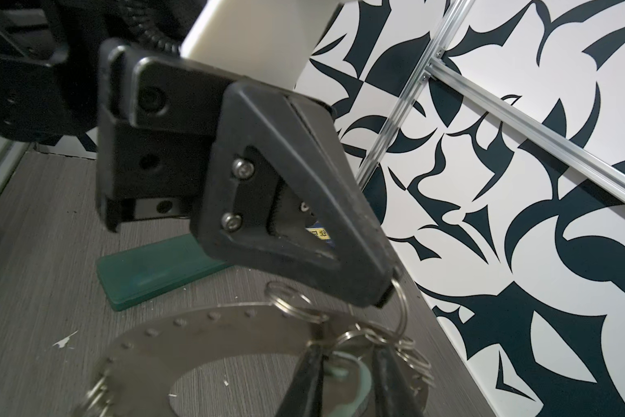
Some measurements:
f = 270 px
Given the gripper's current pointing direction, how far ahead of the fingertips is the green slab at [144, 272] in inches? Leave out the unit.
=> 9.2
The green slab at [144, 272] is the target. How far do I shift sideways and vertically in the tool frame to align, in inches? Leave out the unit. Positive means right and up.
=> [-11.0, -6.5]
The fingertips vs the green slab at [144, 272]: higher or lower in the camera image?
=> lower
